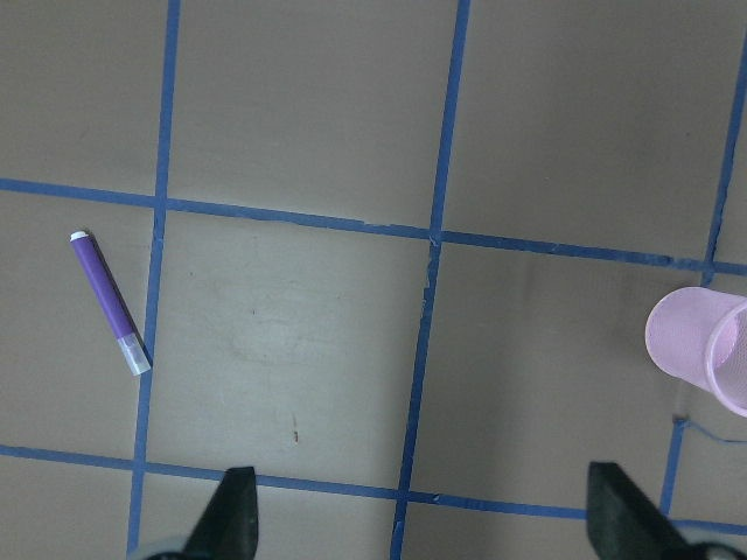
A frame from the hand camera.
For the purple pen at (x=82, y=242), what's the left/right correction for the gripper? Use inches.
10.5 inches left, more or less.
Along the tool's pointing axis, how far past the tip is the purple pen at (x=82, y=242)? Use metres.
0.310 metres more.
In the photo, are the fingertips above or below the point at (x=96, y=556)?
The fingertips appear above the point at (x=96, y=556) in the photo.
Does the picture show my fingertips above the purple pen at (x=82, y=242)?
No.
